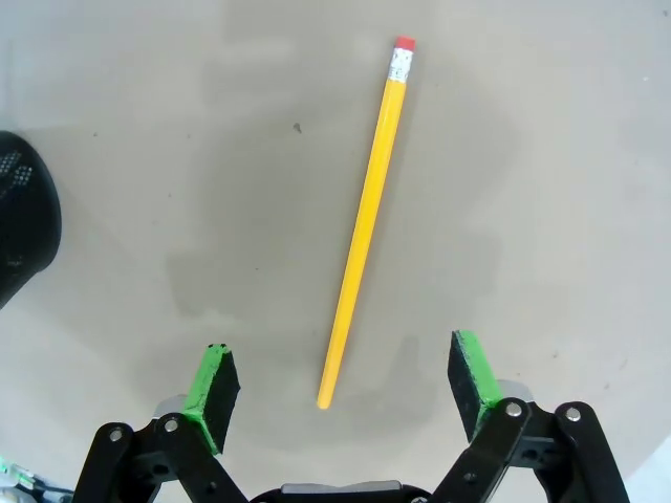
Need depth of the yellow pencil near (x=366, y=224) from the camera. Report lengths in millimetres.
About 150 millimetres
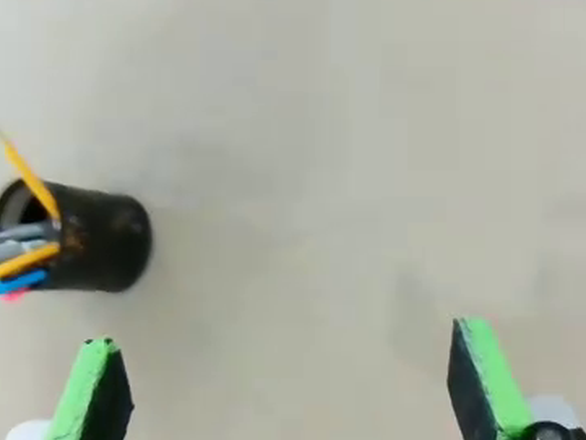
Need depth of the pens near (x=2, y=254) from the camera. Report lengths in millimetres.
About 373 millimetres
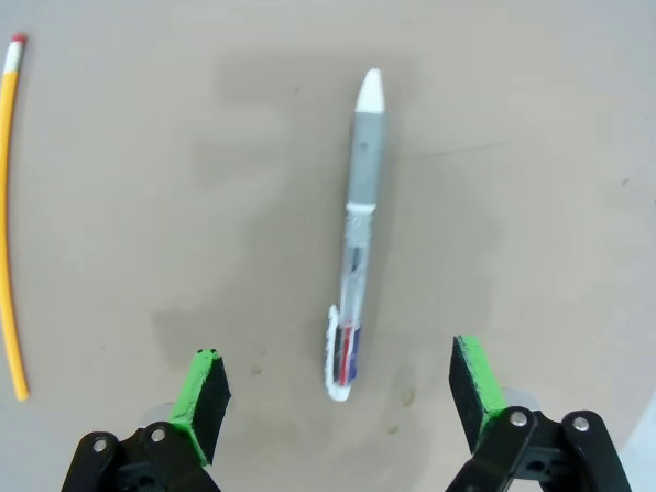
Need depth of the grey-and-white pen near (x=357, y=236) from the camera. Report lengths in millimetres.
About 156 millimetres
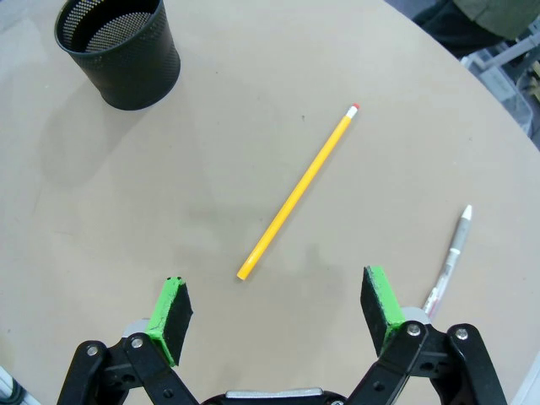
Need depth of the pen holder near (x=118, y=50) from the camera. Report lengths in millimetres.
About 155 millimetres
